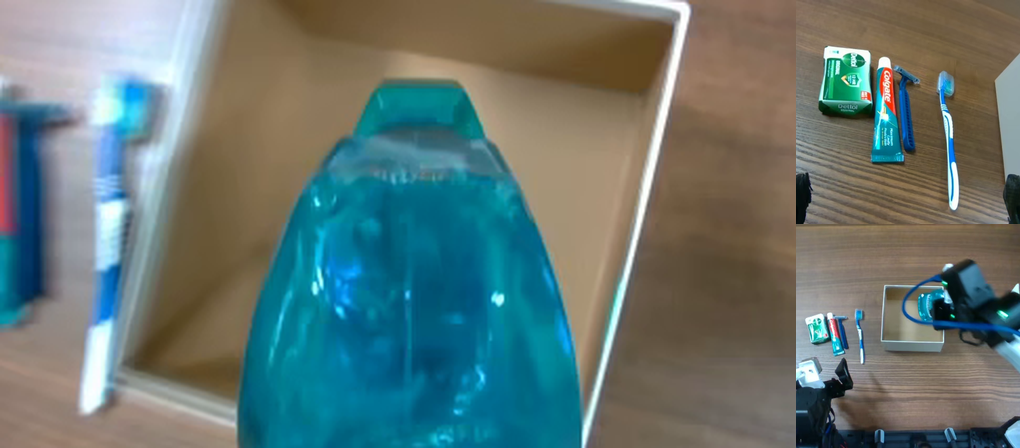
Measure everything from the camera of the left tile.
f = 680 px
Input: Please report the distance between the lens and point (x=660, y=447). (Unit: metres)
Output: 0.315
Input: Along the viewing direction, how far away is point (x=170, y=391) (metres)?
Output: 0.298
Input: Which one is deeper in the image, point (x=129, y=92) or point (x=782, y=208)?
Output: point (x=129, y=92)
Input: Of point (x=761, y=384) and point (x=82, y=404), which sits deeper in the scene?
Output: point (x=82, y=404)
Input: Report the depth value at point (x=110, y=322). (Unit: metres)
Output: 0.382
